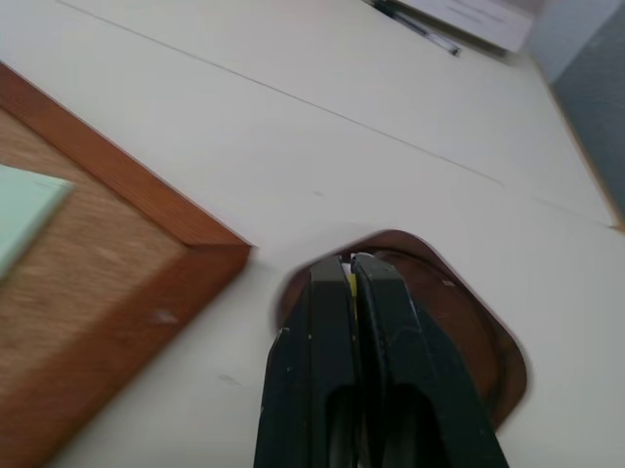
> Calculate the distance from the spot at pixel x=88, y=244 to the spot at pixel x=161, y=260. Measure in centimetres. Leave out the unit.
2.6
> The spot at pixel x=47, y=88 or the spot at pixel x=88, y=244: which one is farther away from the camera?
spot at pixel x=47, y=88
> Checking: how far is the spot at pixel x=129, y=329 from my camera right now? Measure in centimetres. Leave out the unit.
12.1
> How far is the spot at pixel x=315, y=278 located from the spot at pixel x=47, y=88? Measure in centimetres. Leave out the unit.
19.4
> In this picture, how far from the camera is the spot at pixel x=353, y=318? Measure in centimetres. Leave out the unit.
7.0
